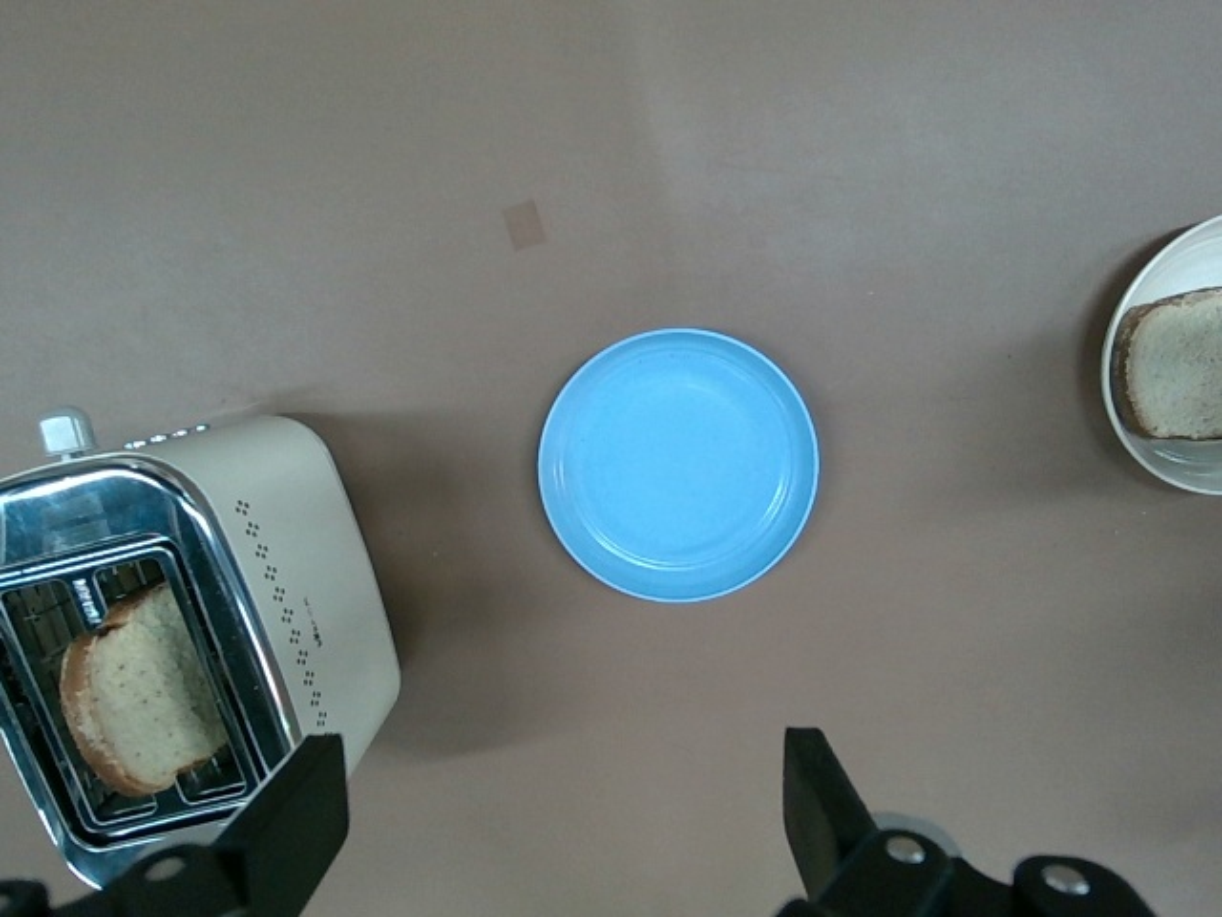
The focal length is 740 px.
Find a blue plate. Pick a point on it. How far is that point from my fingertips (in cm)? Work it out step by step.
Where the fingertips would meet: pixel (570, 746), depth ≈ 16.4 cm
Blue plate: pixel (678, 465), depth ≈ 54.3 cm
Ahead = object depth − fingertip depth = 54.3 − 16.4 = 37.9 cm
Right of the fingertips ≈ 5.5 cm
Down from the fingertips ≈ -6.3 cm
Distance = √(ahead² + right² + down²) = √(37.9² + 5.5² + (-6.3)²) = 38.8 cm
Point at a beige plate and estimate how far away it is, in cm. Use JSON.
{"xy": [1161, 461], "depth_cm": 53.1}
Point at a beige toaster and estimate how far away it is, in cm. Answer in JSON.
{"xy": [289, 554], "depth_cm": 43.5}
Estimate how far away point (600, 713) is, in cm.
59.1
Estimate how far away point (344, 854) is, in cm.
62.0
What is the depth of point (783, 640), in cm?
57.7
